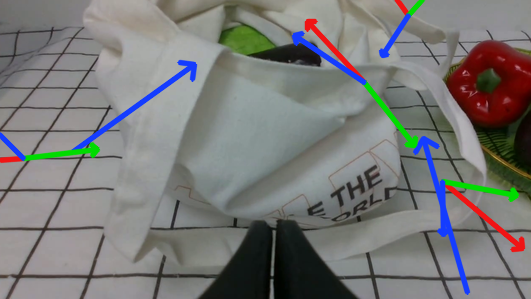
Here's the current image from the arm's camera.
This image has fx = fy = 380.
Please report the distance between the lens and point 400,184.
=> 31.9 cm
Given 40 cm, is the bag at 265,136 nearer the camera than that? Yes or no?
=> yes
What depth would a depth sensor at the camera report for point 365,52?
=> 25.3 cm
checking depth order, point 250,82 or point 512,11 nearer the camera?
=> point 250,82
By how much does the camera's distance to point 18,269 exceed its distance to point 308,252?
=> 16.7 cm
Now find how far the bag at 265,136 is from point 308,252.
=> 10.6 cm
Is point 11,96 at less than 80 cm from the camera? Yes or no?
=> yes
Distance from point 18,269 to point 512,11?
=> 64.2 cm
